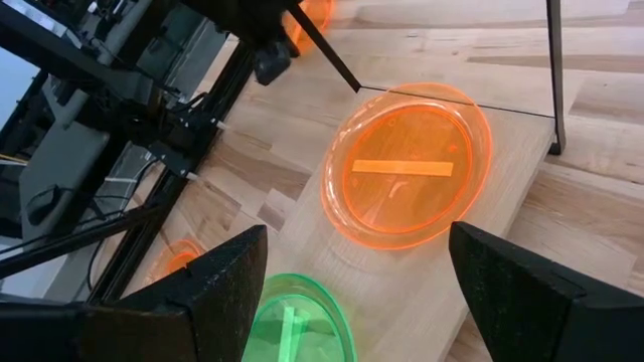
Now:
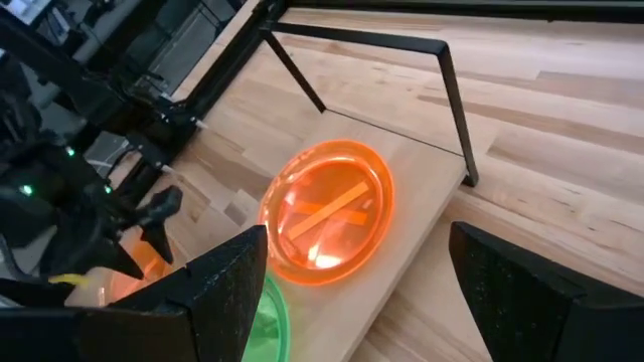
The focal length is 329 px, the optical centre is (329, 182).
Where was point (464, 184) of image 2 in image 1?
[549, 153]
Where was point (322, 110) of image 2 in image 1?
[357, 88]
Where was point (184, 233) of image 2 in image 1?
[215, 241]
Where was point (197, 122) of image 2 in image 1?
[218, 123]
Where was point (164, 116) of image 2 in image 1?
[183, 120]
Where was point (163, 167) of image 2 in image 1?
[188, 175]
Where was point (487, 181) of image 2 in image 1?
[577, 146]
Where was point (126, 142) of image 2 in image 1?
[148, 154]
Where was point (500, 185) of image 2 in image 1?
[597, 149]
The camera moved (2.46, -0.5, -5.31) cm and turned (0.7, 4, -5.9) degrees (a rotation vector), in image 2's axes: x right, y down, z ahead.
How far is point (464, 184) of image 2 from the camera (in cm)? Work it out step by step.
Match in image 1: (549, 153)
Lens distortion: small
Without the rotation = (549, 153) rotated by (-0.7, -4, 5.9) degrees = (519, 179)
Shift in x = 519 - 464 = 55 px
Pixels from centre = 519 - 329 = 190 px
Depth = (focal length * move right - pixels from centre * move ahead) / shift = (329 * 2.46 - 190 * (-5.31)) / 55 = (809.34 - (-1008.9)) / 55 = 1818.24 / 55 = 33.1 cm
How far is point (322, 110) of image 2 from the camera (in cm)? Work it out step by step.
Match in image 1: (357, 88)
Lens distortion: small
Without the rotation = (357, 88) rotated by (-0.7, -4, 5.9) degrees = (343, 95)
Shift in x = 343 - 322 = 21 px
Pixels from centre = 343 - 329 = 14 px
Depth = (focal length * move right - pixels from centre * move ahead) / shift = (329 * 2.46 - 14 * (-5.31)) / 21 = (809.34 - (-74.34)) / 21 = 883.68 / 21 = 42.1 cm
